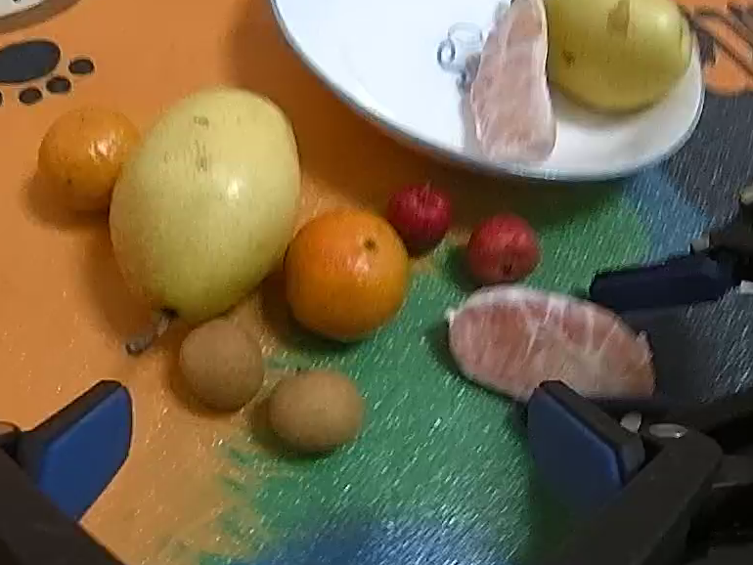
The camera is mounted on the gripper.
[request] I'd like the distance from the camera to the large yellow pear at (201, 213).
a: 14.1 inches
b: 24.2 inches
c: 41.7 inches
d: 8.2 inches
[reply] d
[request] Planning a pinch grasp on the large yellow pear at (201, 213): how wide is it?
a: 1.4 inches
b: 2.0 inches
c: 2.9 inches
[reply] c
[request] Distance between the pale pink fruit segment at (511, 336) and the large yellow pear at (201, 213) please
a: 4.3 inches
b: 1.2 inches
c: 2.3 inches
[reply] a
